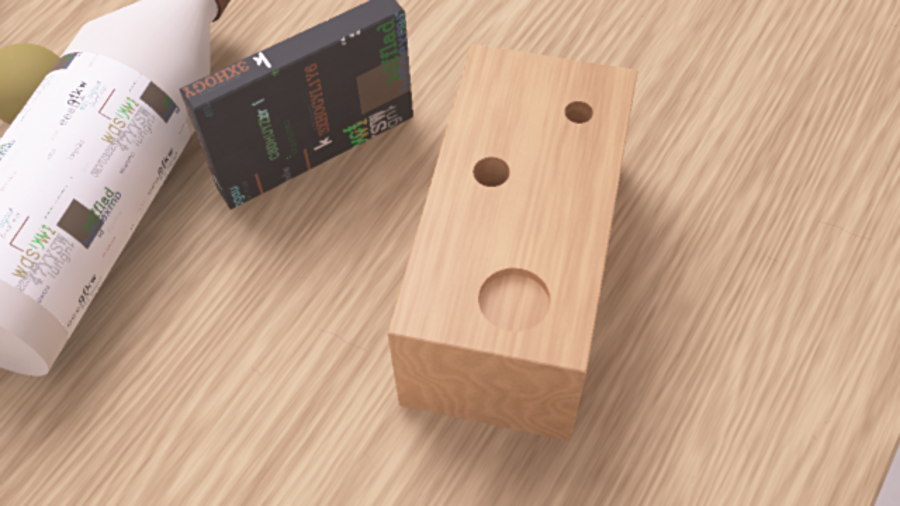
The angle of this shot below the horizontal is 59°.
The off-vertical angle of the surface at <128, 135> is 40°.
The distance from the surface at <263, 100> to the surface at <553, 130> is 12.0 centimeters.
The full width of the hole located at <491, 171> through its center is 1.4 centimeters.
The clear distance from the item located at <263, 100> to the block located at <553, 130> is 3.0 centimeters.
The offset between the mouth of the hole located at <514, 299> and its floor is 0.5 centimeters.
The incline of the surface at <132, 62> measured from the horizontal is 24°.
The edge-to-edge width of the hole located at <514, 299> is 2.6 centimeters.
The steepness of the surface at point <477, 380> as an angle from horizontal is 90°.
